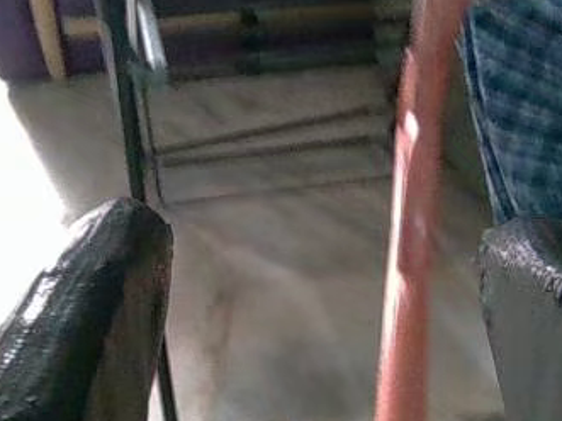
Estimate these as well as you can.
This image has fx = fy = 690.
Query: Find the distance between the surface at column 68, row 286 and the camera. Answer in mm.
Result: 71 mm or so.
Query: What is the distance between the camera and the surface at column 549, row 235, in mm?
Result: Roughly 89 mm from the viewpoint.
Query: Which lies at the greater depth: the surface at column 224, row 303 or the surface at column 522, row 245?
Result: My answer is the surface at column 224, row 303.
Query: In terms of distance to the camera, which is greater: the surface at column 134, row 228 or the surface at column 39, row 379?
Result: That would be the surface at column 134, row 228.
Query: Camera distance of the surface at column 292, row 318, in mm?
Result: It's 1070 mm away.
Query: Any idea how far the surface at column 224, row 303 is from the surface at column 68, row 286, in mm?
Result: Straight line: 1034 mm.
